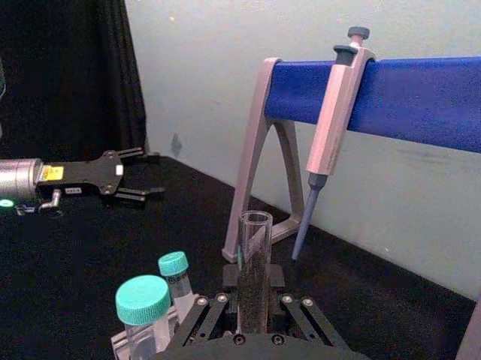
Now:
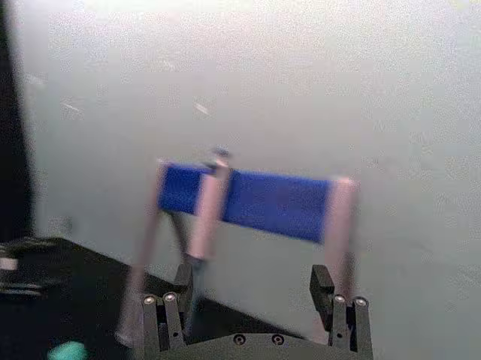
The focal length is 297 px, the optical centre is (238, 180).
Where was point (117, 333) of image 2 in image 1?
[222, 248]
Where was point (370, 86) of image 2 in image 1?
out of view
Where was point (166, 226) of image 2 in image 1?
[270, 144]
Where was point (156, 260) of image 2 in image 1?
[258, 181]
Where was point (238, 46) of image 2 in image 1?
out of view
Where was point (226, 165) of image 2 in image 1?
[361, 47]
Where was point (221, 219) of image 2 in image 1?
[347, 125]
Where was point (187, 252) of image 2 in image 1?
[294, 171]
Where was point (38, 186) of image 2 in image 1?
[147, 107]
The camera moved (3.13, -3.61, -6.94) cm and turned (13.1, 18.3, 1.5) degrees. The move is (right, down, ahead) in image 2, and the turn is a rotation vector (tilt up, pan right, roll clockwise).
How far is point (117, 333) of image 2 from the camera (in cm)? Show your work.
Match in image 1: (222, 248)
Lens distortion: small
Without the rotation = (222, 248) rotated by (-13.1, -18.3, -1.5) degrees = (118, 336)
Parallax in y = 336 - 333 = 3 px, too small to triangulate
Depth by eye ≈ 46.4 cm
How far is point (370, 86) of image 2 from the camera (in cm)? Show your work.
Match in image 1: out of view, so can't triangulate
Depth by eye ≈ 38.4 cm
